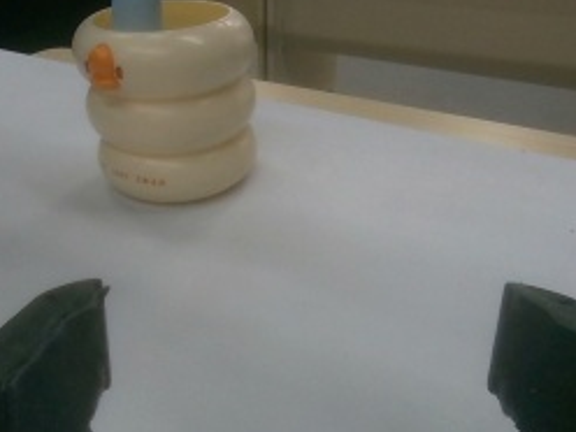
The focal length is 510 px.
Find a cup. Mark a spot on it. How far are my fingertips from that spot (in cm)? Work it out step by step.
Where the fingertips would meet: at (292, 300), depth ≈ 11.2 cm
Cup: at (173, 96), depth ≈ 27.1 cm
Ahead = object depth - fingertip depth = 27.1 - 11.2 = 15.9 cm
Right of the fingertips ≈ -5.2 cm
Down from the fingertips ≈ -10.0 cm
Total distance = sqrt(ahead^2 + right^2 + down^2) = sqrt(15.9^2 + (-5.2)^2 + (-10.0)^2) = 19.5 cm
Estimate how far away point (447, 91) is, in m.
1.926
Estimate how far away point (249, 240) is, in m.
0.284
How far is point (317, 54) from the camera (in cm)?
198.2
